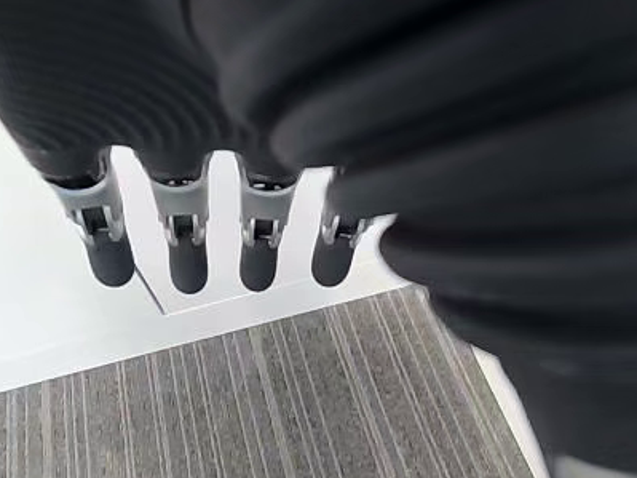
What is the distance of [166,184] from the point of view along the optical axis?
0.121 metres

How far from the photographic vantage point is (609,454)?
0.095 meters

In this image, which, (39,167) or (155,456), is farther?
(155,456)

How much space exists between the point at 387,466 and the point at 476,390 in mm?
138

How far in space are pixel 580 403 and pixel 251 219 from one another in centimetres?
10.0

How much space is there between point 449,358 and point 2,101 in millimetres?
588

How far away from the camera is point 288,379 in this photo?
59.8 cm

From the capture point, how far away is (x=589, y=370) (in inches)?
3.03

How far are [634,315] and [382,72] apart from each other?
47 millimetres

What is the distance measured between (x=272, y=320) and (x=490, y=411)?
0.290 m

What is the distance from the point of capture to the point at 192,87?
6.8 centimetres

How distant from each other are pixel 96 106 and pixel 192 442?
57.4cm

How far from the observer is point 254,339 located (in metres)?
0.629

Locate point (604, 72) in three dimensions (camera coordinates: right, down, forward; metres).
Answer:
(0.030, -0.017, 0.056)

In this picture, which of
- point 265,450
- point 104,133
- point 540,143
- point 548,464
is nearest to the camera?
point 540,143

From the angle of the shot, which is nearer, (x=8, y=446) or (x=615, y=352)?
(x=615, y=352)

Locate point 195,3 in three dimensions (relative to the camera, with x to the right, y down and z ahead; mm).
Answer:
(-14, -26, 56)

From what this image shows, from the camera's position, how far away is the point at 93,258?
14.8cm

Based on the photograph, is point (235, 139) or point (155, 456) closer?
point (235, 139)

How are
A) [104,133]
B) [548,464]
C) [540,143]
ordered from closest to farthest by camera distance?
[540,143] → [104,133] → [548,464]

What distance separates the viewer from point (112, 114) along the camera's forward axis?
3.00 inches

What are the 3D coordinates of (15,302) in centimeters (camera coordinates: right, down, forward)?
(-33.1, 6.9, 49.8)

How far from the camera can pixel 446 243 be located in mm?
72
